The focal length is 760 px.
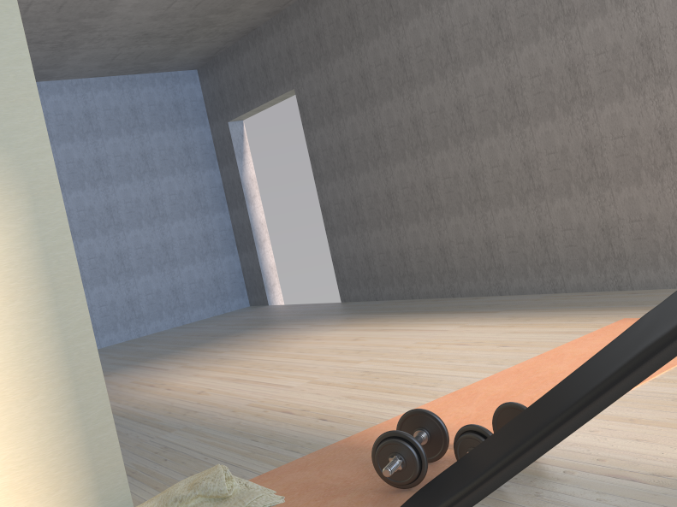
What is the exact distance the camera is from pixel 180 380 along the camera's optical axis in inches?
193

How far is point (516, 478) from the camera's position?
7.04 ft

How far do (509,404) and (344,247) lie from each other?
4.72m

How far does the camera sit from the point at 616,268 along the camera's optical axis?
4.61 m

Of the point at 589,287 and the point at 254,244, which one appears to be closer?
the point at 589,287

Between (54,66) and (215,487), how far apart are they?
6.16 m

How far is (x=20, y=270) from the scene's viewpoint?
96.5 inches

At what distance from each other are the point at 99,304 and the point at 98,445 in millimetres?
5502

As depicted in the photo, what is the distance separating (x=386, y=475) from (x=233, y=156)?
257 inches

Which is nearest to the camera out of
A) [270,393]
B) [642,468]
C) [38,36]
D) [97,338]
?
[642,468]

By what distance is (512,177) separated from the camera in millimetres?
5130

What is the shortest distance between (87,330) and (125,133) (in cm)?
591

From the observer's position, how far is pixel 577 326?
391 centimetres

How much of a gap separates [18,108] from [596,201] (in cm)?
339

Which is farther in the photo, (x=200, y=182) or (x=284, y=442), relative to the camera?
(x=200, y=182)

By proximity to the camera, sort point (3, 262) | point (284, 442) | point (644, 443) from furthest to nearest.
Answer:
point (284, 442)
point (3, 262)
point (644, 443)

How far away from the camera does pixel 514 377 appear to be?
319cm

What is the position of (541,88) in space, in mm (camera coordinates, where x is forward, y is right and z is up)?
(4779, 1287, 1048)

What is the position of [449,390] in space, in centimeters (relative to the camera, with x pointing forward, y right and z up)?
(323, 47, -58)

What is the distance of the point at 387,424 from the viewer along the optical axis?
293cm

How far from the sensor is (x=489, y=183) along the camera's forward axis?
17.4ft

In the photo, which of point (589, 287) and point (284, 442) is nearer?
point (284, 442)

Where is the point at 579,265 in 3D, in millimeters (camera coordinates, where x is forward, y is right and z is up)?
(4836, 1535, -76)
